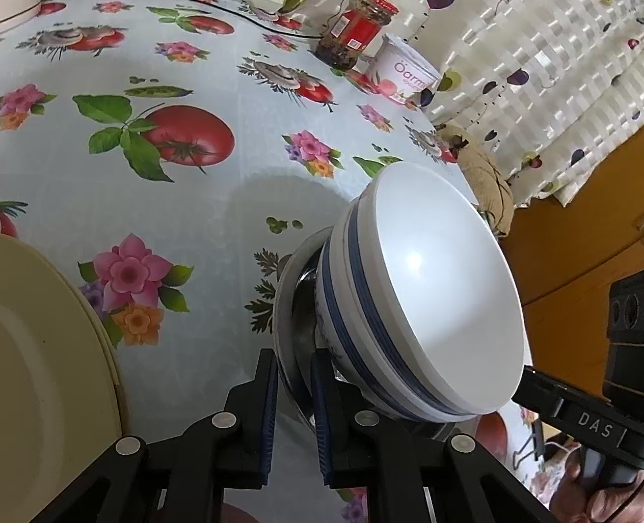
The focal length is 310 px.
Input: depth from camera for the spot at pixel (x=300, y=146)
(in m)
Output: 0.249 m.
Input: The spot at pixel (x=419, y=398) and the pale oilcloth at (x=202, y=64): distance? (in m)
Output: 0.312 m.
Input: Does the pale oilcloth at (x=202, y=64) appear closer to the camera than the spot at pixel (x=172, y=113) in this picture? (yes/no)
Output: No.
Input: Is the spot at pixel (x=277, y=48) nearer the camera than the spot at pixel (x=455, y=116), or is it the reverse?
Output: The spot at pixel (x=277, y=48).
